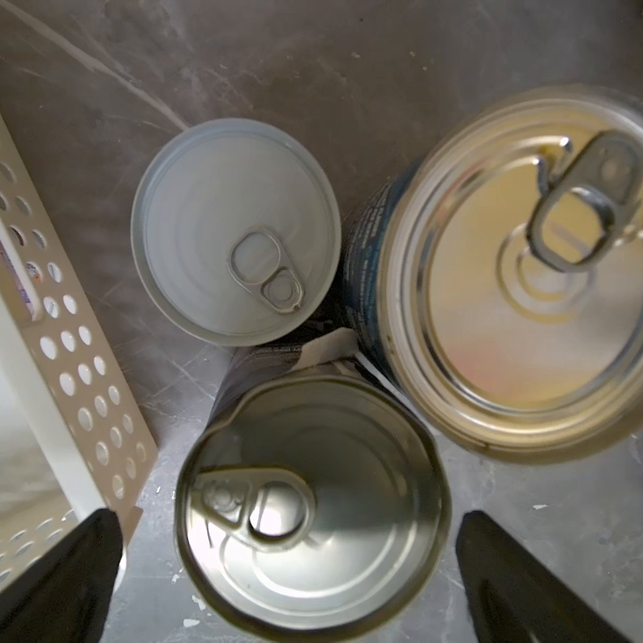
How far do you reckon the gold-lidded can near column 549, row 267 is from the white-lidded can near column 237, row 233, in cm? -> 9.5
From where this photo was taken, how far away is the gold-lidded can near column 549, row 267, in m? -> 0.090
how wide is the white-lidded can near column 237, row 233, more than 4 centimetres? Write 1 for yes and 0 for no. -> 1
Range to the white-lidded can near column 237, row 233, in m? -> 0.133
